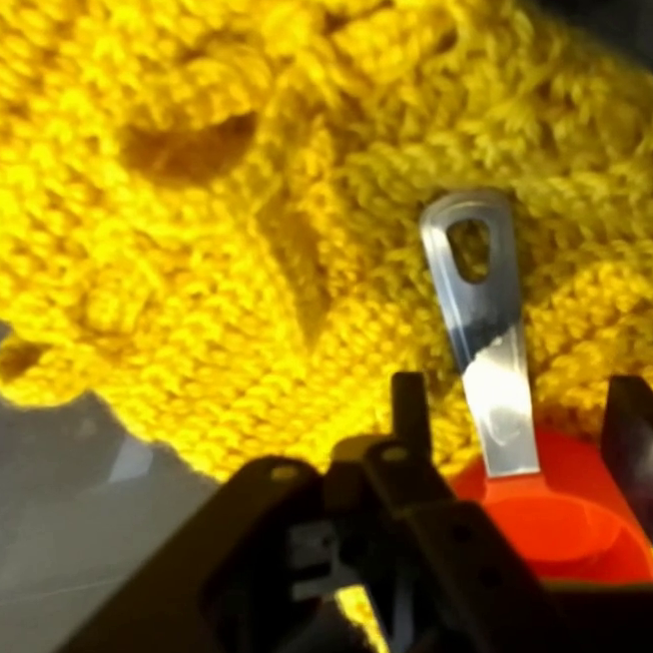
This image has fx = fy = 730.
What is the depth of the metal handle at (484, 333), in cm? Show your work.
Real span ~ 1.7 cm
Endpoints: (450, 338), (522, 329)
Apparent span = sqrt((522 - 450)**2 + (338 - 329)**2) = 73 px
Distance from the camera = focal length * real span / apparent span = 730 * 1.7 / 73 = 17.0 cm
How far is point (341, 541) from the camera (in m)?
0.117
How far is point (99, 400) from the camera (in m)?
0.230
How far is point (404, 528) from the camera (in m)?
0.100
